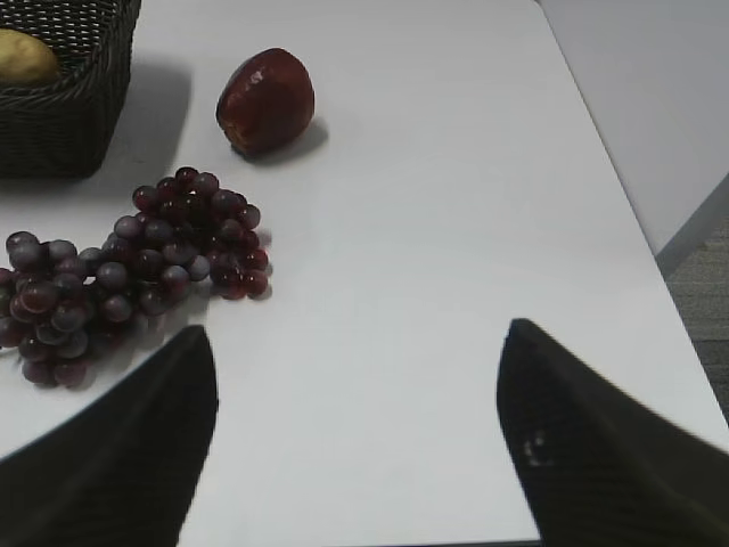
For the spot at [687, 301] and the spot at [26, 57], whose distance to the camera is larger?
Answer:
spot at [687, 301]
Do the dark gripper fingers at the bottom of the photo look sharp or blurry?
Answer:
They look blurry and out of focus.
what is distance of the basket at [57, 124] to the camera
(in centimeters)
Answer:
39.7
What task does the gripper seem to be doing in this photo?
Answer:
Picking up or sorting fruit
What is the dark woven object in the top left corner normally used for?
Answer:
Holding or carrying things
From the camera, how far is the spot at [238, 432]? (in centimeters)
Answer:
34.6
